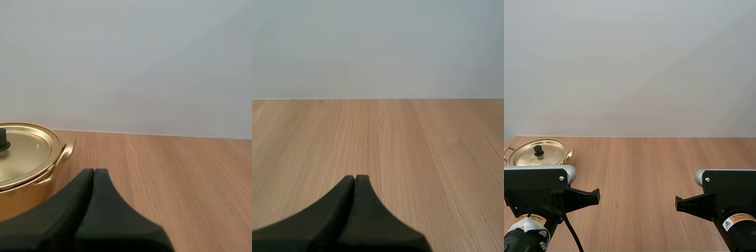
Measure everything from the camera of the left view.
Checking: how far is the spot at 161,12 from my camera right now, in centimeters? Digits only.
40.0
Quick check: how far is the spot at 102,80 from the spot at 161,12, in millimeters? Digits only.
178
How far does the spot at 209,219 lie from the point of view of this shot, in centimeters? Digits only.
29.7
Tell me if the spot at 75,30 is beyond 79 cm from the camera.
no
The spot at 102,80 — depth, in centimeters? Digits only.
44.7
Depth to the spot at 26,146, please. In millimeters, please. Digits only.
285
